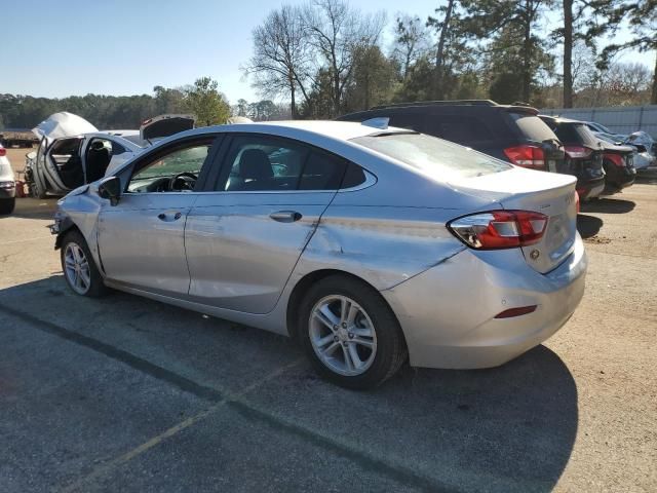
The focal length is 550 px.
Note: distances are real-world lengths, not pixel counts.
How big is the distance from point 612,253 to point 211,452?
568 centimetres

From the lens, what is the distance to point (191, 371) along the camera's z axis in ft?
11.9

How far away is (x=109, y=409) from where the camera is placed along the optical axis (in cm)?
317

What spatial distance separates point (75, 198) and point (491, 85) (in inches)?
1647

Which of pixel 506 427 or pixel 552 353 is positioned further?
pixel 552 353

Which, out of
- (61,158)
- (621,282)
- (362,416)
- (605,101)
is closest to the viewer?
(362,416)

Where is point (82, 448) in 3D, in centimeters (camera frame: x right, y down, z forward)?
(-126, 104, 280)

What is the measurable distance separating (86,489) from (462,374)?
2240mm

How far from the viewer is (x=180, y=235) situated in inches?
158

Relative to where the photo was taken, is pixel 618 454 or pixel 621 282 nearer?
pixel 618 454

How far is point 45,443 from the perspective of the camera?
2.85m

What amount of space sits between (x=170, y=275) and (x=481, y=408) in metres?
2.45

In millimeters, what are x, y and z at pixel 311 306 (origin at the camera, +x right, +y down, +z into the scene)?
(-104, 370, 3359)

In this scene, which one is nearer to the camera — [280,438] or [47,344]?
[280,438]

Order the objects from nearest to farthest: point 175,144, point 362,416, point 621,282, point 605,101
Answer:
point 362,416, point 175,144, point 621,282, point 605,101

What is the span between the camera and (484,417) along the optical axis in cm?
301

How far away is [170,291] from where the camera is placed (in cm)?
423

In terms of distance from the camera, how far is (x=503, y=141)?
6.96 metres

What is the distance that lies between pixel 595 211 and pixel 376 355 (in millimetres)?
8345

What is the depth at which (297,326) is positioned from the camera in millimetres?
3545

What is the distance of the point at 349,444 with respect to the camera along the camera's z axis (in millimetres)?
2787

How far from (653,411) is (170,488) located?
2.58m

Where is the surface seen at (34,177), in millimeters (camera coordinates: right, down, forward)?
(-6783, -1598, 12570)
